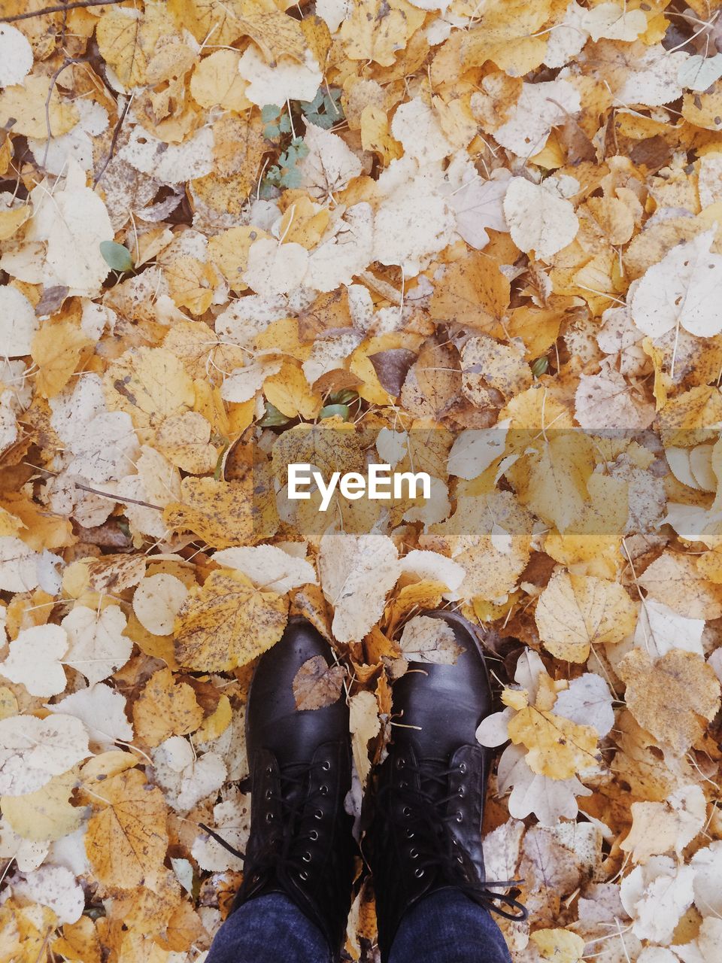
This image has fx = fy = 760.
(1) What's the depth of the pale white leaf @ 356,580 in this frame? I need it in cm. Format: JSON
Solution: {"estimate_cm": 69}
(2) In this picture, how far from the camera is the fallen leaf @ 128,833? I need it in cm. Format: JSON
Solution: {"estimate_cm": 71}
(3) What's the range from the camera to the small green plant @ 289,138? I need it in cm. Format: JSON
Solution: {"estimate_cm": 72}
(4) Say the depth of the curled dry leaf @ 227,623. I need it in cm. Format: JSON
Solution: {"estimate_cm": 70}
